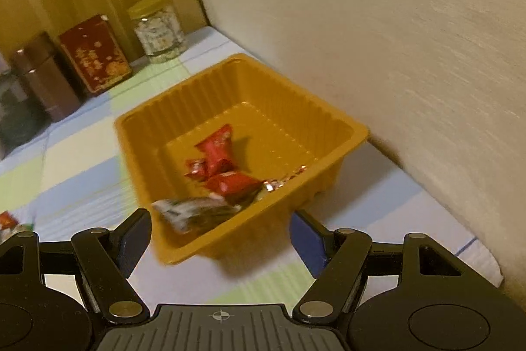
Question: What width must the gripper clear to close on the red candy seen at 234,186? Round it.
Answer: about 4 cm

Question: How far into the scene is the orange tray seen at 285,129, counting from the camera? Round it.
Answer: about 41 cm

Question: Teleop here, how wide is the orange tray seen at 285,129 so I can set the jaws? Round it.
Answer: about 21 cm

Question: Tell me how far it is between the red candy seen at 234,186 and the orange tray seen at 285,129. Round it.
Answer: about 12 cm

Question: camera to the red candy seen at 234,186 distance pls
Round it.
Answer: about 33 cm

